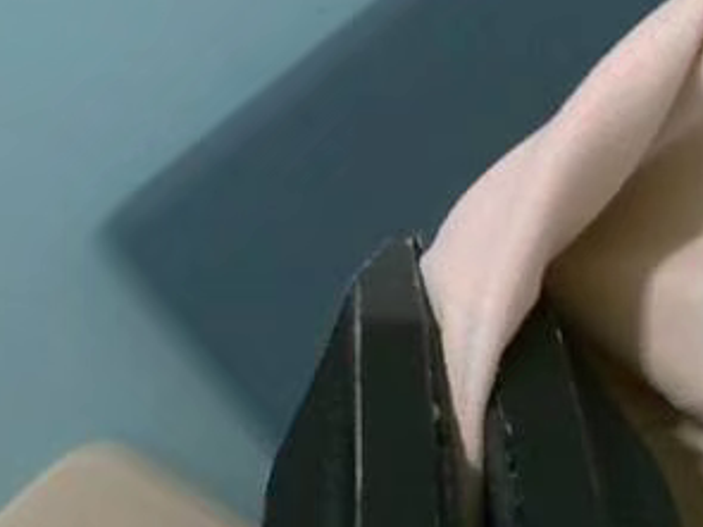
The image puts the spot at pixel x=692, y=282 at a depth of 3.5in.
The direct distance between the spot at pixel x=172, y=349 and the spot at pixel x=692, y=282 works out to 33.6in.
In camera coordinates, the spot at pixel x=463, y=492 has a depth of 2.9in.
